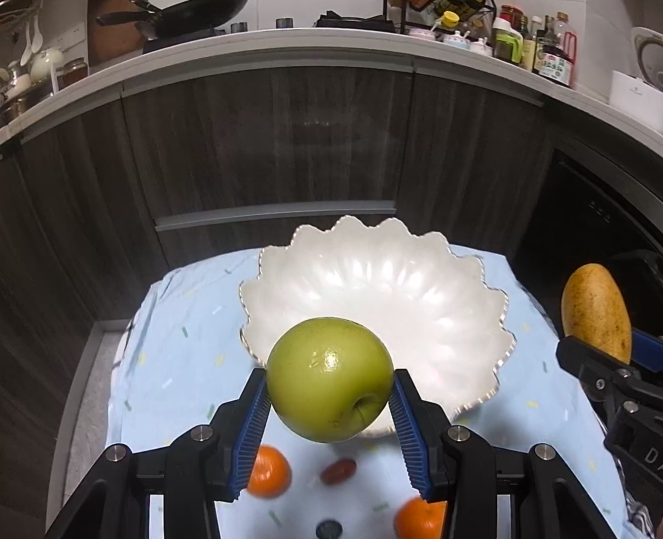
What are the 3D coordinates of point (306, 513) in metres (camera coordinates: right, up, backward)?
(-0.021, -0.200, -0.190)

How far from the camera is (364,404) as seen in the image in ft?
0.32

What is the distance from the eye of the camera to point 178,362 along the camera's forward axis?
294 mm

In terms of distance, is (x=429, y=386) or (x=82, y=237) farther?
(x=82, y=237)

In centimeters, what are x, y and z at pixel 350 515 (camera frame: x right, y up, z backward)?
(1.7, -20.1, -19.0)

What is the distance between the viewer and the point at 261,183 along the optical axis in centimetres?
62.8

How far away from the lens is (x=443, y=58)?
1.510ft

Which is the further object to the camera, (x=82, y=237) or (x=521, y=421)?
(x=82, y=237)

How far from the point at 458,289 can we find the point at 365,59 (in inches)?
17.89

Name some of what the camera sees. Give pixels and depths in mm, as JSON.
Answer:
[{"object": "scalloped white bowl", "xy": [456, 304], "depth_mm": 348}, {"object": "smooth green apple", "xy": [329, 379], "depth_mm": 91}]

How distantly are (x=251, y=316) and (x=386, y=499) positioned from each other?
212 mm

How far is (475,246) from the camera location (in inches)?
32.06

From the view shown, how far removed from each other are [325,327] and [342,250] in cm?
29.6

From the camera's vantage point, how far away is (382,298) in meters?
0.38

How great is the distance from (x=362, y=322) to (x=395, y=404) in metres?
0.25

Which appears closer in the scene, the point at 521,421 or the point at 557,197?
the point at 521,421

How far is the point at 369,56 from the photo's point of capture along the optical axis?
1.553 feet

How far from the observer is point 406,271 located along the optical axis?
393mm
